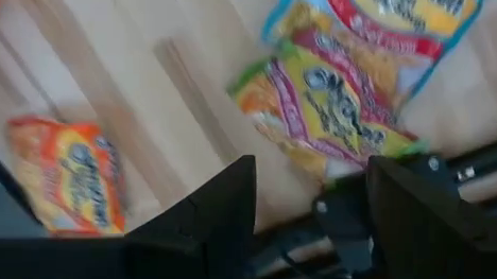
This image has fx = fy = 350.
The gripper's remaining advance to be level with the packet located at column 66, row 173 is 18.7 centimetres.
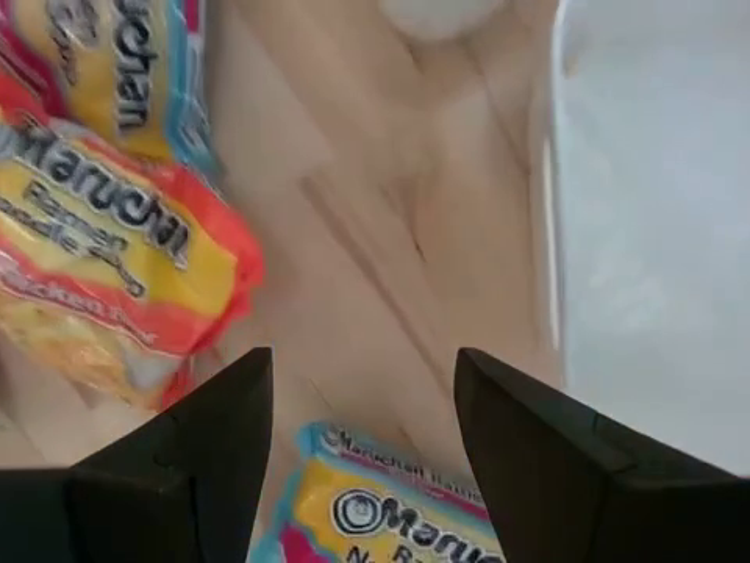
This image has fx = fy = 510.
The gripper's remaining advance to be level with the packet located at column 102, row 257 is 7.4 centimetres.
